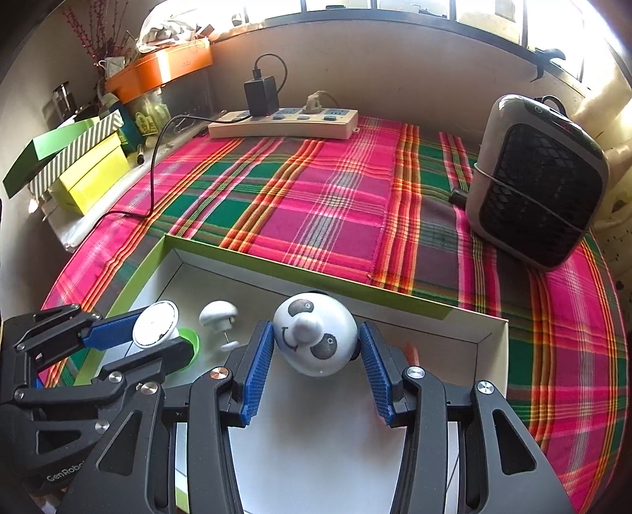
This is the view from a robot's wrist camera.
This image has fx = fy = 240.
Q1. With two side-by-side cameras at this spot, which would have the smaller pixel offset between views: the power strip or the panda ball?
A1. the power strip

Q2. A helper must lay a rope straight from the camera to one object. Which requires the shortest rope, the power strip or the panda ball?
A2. the panda ball

